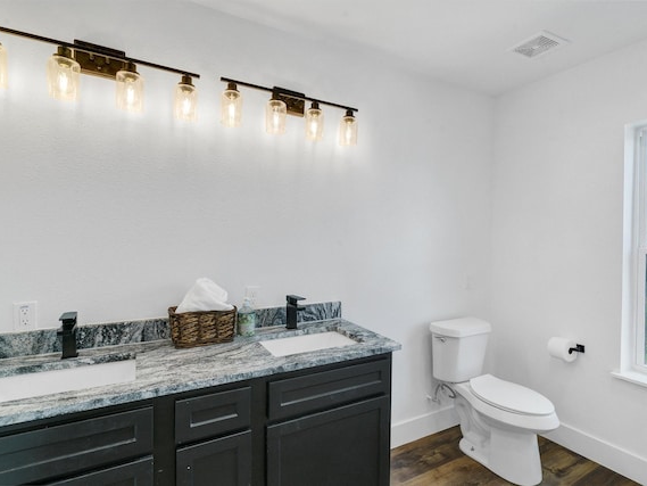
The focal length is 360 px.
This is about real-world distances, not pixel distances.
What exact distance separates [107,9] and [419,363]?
2.69 m

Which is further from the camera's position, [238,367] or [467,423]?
[467,423]

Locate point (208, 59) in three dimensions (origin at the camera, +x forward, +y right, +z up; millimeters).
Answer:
(1878, -585, 940)

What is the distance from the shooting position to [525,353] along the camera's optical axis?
268cm

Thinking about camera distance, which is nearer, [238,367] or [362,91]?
[238,367]

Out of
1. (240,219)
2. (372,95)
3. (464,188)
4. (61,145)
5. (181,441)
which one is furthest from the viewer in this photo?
(464,188)

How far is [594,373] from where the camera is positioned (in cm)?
227

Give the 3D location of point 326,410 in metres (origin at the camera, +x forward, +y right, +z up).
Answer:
(1.60, 0.02, -0.74)

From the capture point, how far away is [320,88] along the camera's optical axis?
2169 millimetres

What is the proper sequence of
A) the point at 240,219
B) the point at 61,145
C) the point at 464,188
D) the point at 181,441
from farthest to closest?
the point at 464,188 > the point at 240,219 > the point at 61,145 > the point at 181,441

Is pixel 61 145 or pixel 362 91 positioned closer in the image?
pixel 61 145

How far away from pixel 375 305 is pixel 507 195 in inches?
57.0

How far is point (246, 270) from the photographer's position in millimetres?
1985

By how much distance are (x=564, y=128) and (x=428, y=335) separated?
1.75m

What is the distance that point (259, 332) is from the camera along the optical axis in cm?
193

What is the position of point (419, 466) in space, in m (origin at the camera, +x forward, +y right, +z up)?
(2.25, 0.61, -1.41)

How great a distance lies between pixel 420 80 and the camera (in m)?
2.54

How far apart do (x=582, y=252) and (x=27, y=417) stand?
9.60 feet

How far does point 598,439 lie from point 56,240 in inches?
128

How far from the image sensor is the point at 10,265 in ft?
5.09

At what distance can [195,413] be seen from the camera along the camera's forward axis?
1.34m

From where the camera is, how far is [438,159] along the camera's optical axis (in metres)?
2.64

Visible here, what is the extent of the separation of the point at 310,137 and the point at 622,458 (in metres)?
2.68
